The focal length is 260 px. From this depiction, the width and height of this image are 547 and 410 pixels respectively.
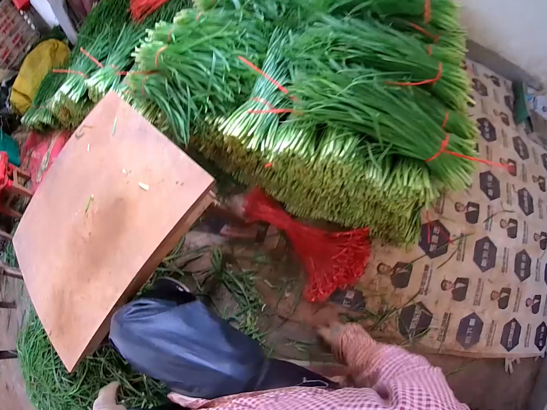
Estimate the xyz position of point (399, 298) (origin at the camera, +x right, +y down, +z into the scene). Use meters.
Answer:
(0.396, 0.296, 0.716)

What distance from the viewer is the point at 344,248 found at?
700 millimetres

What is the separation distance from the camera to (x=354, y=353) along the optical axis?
0.43m

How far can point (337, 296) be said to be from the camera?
0.75 metres

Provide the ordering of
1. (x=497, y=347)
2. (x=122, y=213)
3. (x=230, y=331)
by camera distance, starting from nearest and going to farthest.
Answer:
1. (x=230, y=331)
2. (x=122, y=213)
3. (x=497, y=347)

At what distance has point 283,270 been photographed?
0.79 metres

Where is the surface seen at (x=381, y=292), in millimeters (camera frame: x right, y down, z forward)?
(335, 271, 727)

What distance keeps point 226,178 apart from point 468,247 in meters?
0.89

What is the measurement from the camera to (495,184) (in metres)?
0.76

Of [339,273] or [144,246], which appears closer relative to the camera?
[144,246]

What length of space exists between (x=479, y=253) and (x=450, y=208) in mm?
210

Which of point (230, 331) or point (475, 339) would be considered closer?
point (230, 331)

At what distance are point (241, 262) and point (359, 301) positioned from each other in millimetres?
390

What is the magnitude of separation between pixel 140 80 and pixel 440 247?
1.13m

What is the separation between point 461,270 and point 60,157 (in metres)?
1.32

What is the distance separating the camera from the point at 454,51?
0.55 meters

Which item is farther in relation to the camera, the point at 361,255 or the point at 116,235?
the point at 361,255

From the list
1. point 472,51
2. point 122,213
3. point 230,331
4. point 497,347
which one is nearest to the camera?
point 230,331

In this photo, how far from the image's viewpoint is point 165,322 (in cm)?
38.6

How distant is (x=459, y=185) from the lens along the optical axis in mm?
485

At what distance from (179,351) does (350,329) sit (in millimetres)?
351

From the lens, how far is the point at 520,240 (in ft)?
2.27

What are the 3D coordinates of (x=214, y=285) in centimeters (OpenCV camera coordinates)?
(-19.4, 26.1, 80.7)
